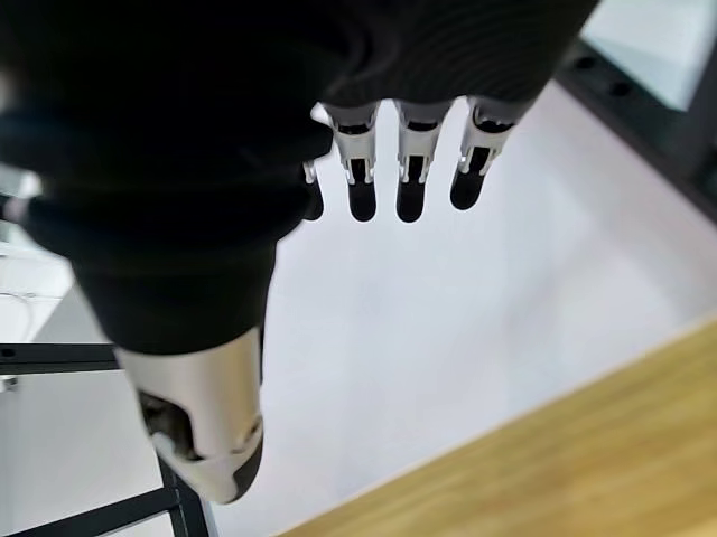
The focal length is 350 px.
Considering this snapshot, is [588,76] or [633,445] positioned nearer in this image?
[633,445]

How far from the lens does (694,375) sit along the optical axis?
0.160 metres

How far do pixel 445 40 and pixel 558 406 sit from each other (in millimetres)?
195

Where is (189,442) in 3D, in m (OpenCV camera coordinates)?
(-0.034, 0.035, 0.079)

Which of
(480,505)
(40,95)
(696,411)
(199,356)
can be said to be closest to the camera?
(40,95)

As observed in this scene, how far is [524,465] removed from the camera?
0.619 ft

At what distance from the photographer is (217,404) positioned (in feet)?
0.247

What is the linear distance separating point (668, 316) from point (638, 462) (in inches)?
3.93

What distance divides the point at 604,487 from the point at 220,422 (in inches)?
7.46

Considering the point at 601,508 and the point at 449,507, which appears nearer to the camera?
the point at 601,508

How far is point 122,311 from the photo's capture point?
0.187 feet

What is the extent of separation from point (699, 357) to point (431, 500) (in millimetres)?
155

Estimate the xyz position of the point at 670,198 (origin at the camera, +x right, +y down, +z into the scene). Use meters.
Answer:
(0.212, -0.056, 0.226)

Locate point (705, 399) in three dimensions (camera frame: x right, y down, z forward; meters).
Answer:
(0.164, 0.052, 0.156)

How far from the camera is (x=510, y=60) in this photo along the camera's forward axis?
0.063m

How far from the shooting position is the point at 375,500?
0.764ft

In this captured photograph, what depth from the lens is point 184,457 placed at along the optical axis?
8.2cm

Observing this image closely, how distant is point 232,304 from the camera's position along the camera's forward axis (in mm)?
63

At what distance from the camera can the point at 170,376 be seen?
0.067 metres

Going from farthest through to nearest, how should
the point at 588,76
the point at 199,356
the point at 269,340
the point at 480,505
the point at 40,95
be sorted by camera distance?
the point at 269,340 > the point at 588,76 > the point at 480,505 > the point at 199,356 > the point at 40,95

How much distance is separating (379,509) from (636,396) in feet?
0.527

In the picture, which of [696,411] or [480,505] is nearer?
[696,411]

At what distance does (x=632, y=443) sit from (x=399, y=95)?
19.6 centimetres
